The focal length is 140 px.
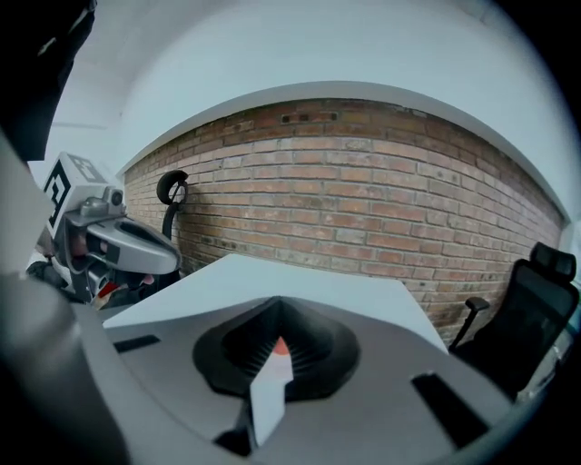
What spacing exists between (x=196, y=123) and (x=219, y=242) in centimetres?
59.5

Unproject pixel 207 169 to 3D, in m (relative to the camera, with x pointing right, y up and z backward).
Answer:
(-0.403, 0.309, -0.583)

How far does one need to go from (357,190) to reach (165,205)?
1110 mm

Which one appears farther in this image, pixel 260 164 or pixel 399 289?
pixel 260 164

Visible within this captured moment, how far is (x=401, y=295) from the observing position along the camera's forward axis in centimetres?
34.9

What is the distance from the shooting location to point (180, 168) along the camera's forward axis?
2.098 feet

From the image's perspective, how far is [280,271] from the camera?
507 mm

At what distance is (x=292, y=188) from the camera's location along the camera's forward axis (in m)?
0.493

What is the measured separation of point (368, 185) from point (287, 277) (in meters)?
0.423

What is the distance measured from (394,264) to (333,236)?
0.869 ft

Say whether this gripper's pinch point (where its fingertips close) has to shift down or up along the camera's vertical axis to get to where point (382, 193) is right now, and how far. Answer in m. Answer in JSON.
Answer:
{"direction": "up", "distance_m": 0.184}

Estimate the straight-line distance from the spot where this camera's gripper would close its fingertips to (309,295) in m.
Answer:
0.311

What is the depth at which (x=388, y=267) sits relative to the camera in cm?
44.8

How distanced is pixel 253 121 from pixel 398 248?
0.761 m

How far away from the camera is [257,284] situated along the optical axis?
0.418 meters

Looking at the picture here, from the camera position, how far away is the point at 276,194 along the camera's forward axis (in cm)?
51.5

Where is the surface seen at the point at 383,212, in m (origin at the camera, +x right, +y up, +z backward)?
(0.326, 0.069, -0.420)

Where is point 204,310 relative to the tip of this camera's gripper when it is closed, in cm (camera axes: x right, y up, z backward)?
(-20.5, -14.3, -17.8)

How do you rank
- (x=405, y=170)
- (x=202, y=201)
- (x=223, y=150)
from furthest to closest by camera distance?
(x=202, y=201)
(x=223, y=150)
(x=405, y=170)

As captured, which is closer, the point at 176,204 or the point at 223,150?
the point at 176,204

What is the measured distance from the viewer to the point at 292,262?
21.74 inches

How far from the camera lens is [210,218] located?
24.89 inches

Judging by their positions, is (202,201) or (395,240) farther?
(202,201)

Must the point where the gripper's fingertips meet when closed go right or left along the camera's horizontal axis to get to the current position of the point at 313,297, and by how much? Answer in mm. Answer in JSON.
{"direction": "right", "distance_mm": 77}

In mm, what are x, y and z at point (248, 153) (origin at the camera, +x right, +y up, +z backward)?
(-170, 327, -511)

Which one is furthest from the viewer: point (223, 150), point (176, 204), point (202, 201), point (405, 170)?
point (202, 201)

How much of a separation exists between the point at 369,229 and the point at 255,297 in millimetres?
435
